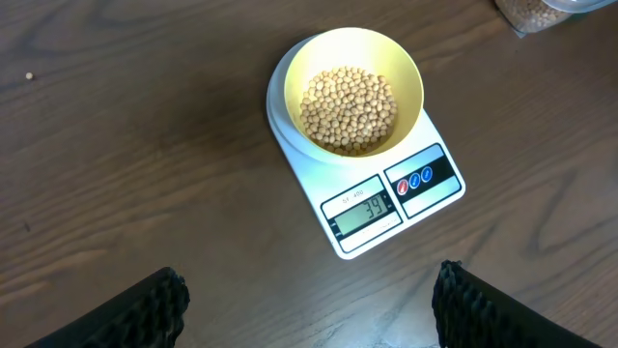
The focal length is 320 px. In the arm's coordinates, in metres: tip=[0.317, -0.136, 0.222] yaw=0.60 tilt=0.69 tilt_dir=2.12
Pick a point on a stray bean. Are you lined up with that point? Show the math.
Stray bean: at (29, 75)
Spot straight below the gripper: (300, 259)
Gap right in the image ≈ -0.304 m
Gap up in the image ≈ 0.193 m
Image right, in the arm's axes = (cos(yaw), sin(yaw)) = (cos(0.60), sin(0.60)) = (0.825, 0.565)
Image up, in the arm's axes = (-sin(yaw), cos(yaw)) = (-0.565, 0.825)
Move = gap right × image right + gap up × image up = -0.304 × (0.825, 0.565) + 0.193 × (-0.565, 0.825) = (-0.360, -0.013) m
Target = tip + move = (0.317, -0.136) + (-0.360, -0.013) = (-0.043, -0.149) m
Distance to move = √((-0.360)² + (-0.013)²) = 0.360 m
Lined up (within 0.02 m)? 0.360 ≥ 0.02, so no
